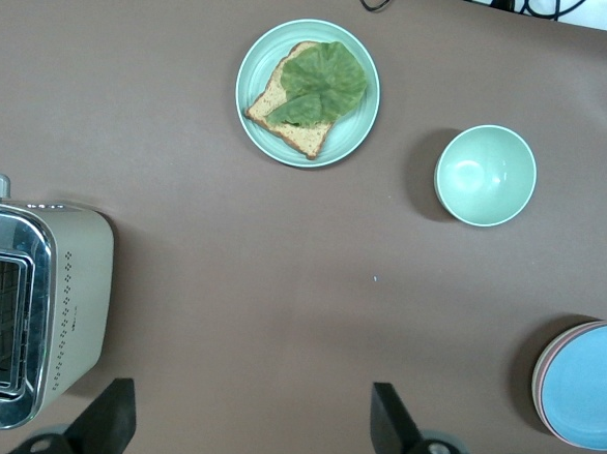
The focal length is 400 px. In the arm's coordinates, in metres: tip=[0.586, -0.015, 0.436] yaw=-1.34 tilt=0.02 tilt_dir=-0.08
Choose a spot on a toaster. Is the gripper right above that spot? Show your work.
Toaster: at (34, 261)
Where the gripper would land: (270, 274)
Offset right in the picture ≈ -0.245 m
Offset up in the picture ≈ 0.040 m
Picture right, in the arm's axes = (cos(yaw), sin(yaw)) = (cos(-1.34), sin(-1.34)) = (0.229, -0.973)
Picture up, in the arm's axes = (-sin(yaw), cos(yaw)) = (0.973, 0.229)
Move = offset right × picture right + offset up × picture up = -0.245 × (0.229, -0.973) + 0.040 × (0.973, 0.229) = (-0.017, 0.248) m
Goal = tip + move = (0.586, -0.015) + (-0.017, 0.248) = (0.569, 0.233) m
Length of the move = √((-0.017)² + 0.248²) = 0.249 m
Lined up (within 0.02 m)? 0.249 ≥ 0.02, so no
